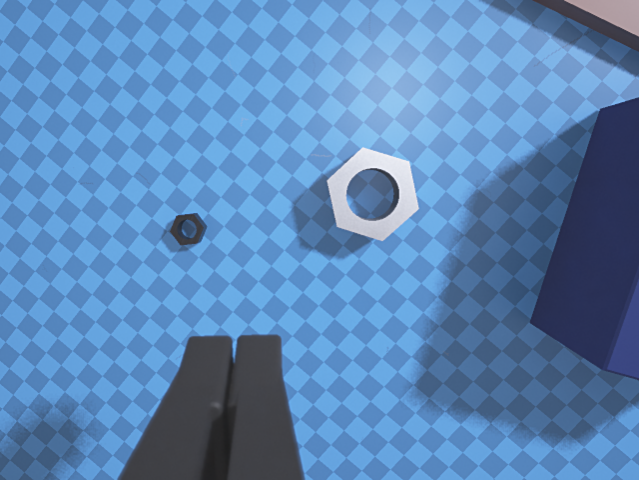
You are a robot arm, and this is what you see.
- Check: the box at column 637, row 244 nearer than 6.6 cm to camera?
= No.
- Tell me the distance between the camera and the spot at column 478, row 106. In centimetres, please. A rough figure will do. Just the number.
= 21
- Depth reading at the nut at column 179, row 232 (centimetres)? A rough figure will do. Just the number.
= 21
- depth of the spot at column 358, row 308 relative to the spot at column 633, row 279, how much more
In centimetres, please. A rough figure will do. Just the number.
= 6
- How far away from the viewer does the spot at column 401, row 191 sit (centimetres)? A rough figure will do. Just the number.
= 20
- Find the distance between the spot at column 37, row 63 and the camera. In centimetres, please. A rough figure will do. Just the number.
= 21
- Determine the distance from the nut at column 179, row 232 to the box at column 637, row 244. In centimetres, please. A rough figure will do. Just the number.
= 17
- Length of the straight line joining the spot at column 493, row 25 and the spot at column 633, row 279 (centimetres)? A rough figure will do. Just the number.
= 11
